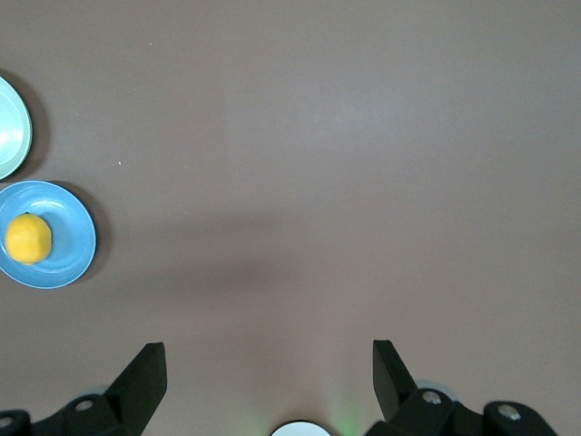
Depth estimate for the point at 339,305, please. No need to be exact.
671 mm.
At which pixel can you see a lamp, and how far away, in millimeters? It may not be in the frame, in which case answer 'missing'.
missing
Find the depth of the point at 72,222. No need to be exact.
633 mm from the camera.
What depth does the camera see the blue plate seen at 78,242 at? No need to be exact. It may not be in the frame, in which case answer 'missing'.
Approximately 637 mm.
How much extra depth does the point at 123,321 have over the lemon seen at 29,239? No need to be exact. It may not be in the frame, in which case answer 'missing'.
My estimate is 94 mm.
